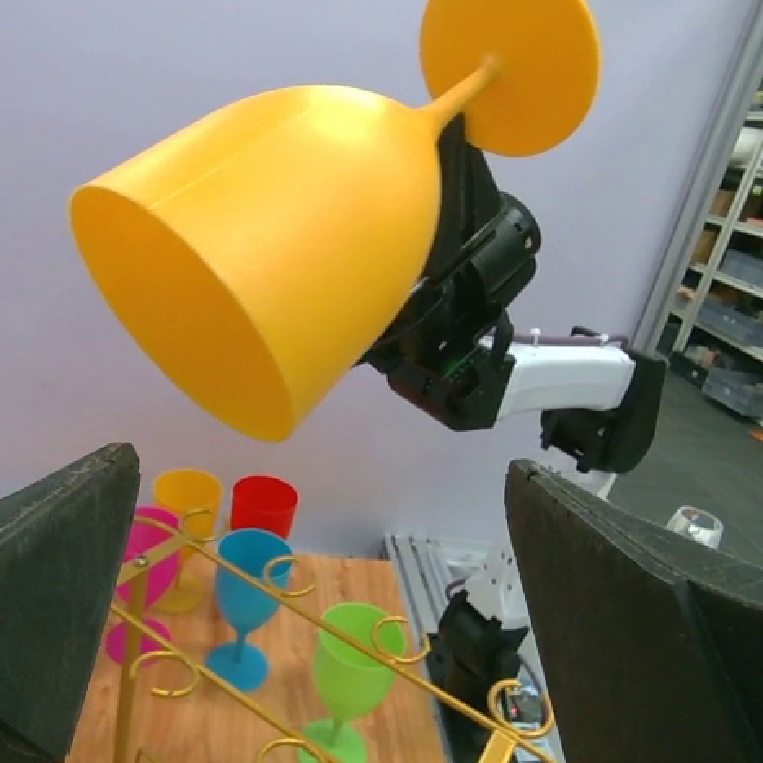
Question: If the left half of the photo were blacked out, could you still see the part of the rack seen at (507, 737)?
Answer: Yes

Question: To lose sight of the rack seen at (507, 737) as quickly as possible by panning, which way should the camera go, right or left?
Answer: Left

